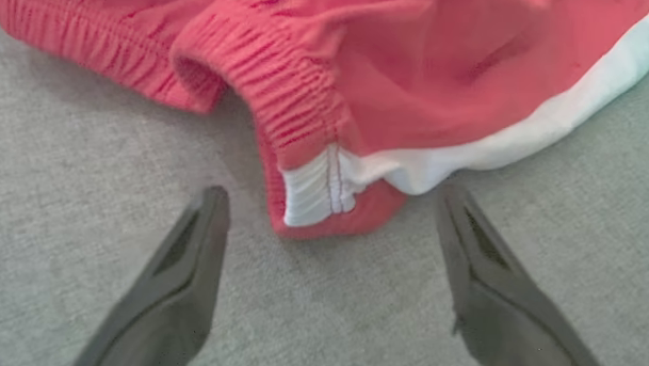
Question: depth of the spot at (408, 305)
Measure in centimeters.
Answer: From the lens, the spot at (408, 305) is about 15 centimeters away.

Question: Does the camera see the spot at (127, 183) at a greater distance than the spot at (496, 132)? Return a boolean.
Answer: False

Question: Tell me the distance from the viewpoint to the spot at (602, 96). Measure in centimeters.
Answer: Seen from the camera, the spot at (602, 96) lies at a depth of 24 centimeters.

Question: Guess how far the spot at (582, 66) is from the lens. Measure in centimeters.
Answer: The spot at (582, 66) sits 25 centimeters from the camera.

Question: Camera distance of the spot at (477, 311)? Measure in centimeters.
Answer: In camera coordinates, the spot at (477, 311) has a depth of 8 centimeters.

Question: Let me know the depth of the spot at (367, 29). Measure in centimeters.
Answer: From the viewpoint of this photo, the spot at (367, 29) is 13 centimeters away.

